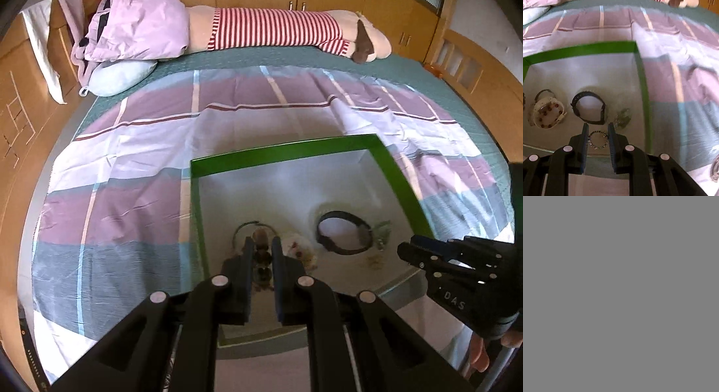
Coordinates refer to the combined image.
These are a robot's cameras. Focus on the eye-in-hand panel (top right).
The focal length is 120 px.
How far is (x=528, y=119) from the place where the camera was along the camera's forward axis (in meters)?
0.208

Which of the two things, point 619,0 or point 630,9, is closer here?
point 630,9

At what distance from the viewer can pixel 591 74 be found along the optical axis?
0.856 feet

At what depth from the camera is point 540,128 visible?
0.666 ft

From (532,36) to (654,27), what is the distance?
507 mm

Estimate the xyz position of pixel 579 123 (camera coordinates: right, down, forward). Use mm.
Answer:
(-81, 50, 215)

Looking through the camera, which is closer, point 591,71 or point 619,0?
point 591,71

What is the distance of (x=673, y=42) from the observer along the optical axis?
327mm

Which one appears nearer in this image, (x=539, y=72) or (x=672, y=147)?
(x=672, y=147)

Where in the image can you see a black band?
[589,106]

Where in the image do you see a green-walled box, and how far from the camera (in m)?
[580,50], 0.220 m

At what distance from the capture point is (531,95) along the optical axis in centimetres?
23.3

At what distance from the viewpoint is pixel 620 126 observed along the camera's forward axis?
214 mm

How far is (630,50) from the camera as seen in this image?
233 mm

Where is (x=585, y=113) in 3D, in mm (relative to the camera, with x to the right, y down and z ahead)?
(-70, 31, 224)

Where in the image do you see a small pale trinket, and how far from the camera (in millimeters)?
[622,118], 211 millimeters

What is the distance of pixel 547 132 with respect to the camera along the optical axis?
202 millimetres

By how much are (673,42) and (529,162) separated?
42.7cm

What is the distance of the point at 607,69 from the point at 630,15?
29.2 cm

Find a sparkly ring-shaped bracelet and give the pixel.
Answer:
(598, 140)

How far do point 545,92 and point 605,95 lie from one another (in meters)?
0.150
